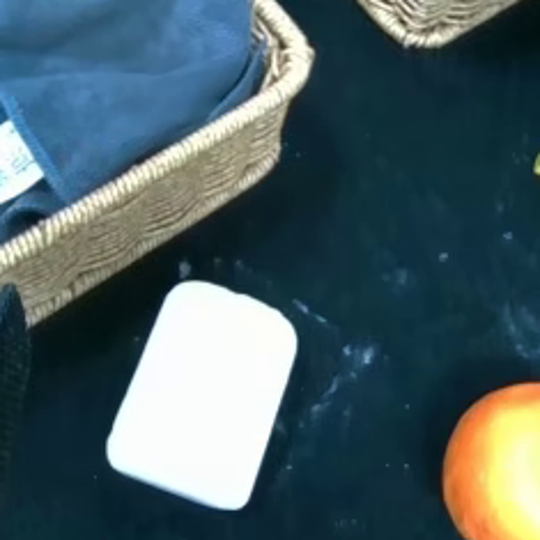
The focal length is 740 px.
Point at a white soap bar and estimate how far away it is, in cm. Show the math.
Pixel: (201, 405)
Edges: (171, 490), (241, 295)
Apparent span = sqrt((241 - 171)^2 + (490 - 295)^2) = 207 px
True span ≈ 8.5 cm
Distance from the camera = focal length * true span / apparent span = 740 * 8.5 / 207 = 30.4 cm
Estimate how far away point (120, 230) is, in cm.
30.2
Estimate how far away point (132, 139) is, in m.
0.29
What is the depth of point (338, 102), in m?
0.39
